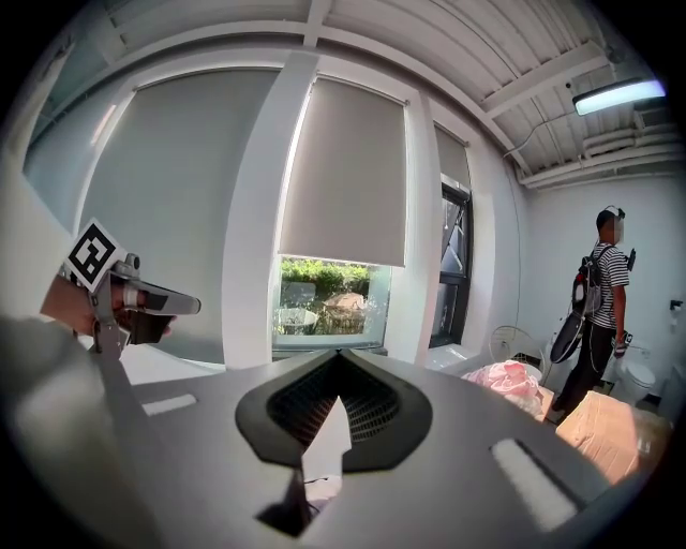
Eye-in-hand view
Let me check the distance from the spot at (308, 268) to the spot at (336, 120). I need it in centimeters. Reply in plain English. -> Around 102.7 centimeters, point to point.
Let me check the distance from the spot at (405, 154) to the spot at (348, 268). I need it in centimeters. Reply in plain English. -> Around 96.2 centimeters, point to point.
Let me check the distance from the spot at (236, 195) to the spot at (218, 226). I need it in centimeters. Reply in plain English. -> Around 24.2 centimeters, point to point.
How far back from the lens is the spot at (218, 226), in centimeters? Reply in plain English. -> That's 70.5 centimeters.
the spot at (236, 195) or the spot at (308, 268) nearer to camera
Reply in plain English. -> It looks like the spot at (236, 195) is nearer.
Tell me which of the spot at (336, 120) and the spot at (449, 165) is more distant from the lens. Reply in plain English. -> The spot at (449, 165) is further away.
Need depth of the spot at (405, 154) from the camera. I need it in centimeters. Reply in plain English. -> 100.9 centimeters, roughly.
Need depth of the spot at (348, 268) from the camera. I need it in centimeters. Reply in plain English. -> It's about 113.2 centimeters away.
